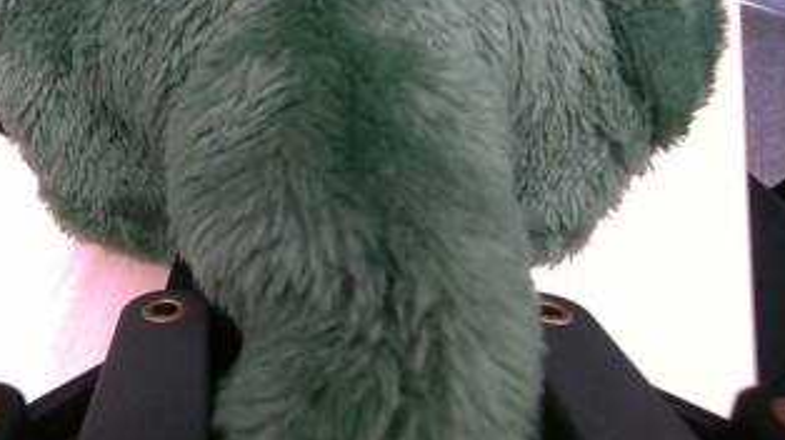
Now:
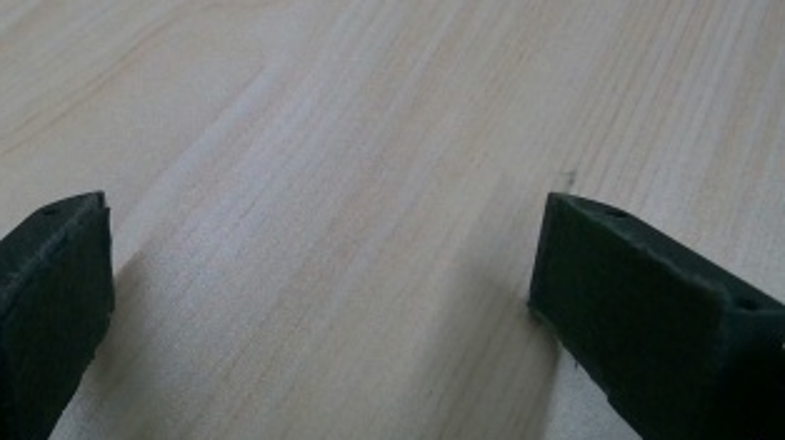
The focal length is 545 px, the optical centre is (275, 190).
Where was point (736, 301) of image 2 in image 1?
on the gripper
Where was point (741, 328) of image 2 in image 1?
on the gripper
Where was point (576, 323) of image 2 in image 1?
on the gripper
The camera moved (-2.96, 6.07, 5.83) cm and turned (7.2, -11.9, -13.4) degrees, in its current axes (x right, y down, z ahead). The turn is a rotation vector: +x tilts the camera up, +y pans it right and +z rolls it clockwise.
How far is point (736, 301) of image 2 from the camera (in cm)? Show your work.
Match in image 1: it moves with the camera, so can't triangulate
Estimated depth ~ 5.9 cm
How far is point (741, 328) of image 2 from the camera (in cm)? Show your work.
Match in image 1: it moves with the camera, so can't triangulate
Estimated depth ~ 5.8 cm
